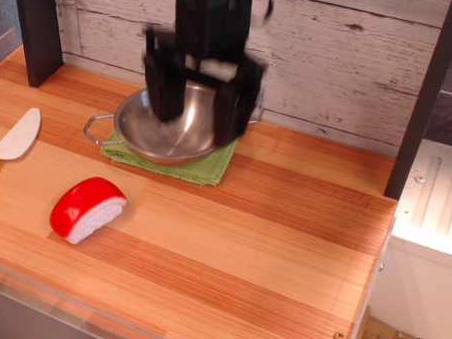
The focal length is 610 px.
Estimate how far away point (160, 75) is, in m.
0.427
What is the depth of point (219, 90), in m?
0.392
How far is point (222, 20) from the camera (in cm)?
38.5
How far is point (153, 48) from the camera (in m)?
0.429
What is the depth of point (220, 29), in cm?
38.8
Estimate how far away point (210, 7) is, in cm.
37.1
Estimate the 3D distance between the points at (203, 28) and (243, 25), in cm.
3.8
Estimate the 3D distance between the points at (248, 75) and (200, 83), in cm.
3.7
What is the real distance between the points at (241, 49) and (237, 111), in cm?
4.0
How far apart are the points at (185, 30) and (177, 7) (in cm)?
1.5
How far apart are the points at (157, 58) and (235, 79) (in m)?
0.062
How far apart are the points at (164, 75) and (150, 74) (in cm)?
1.0
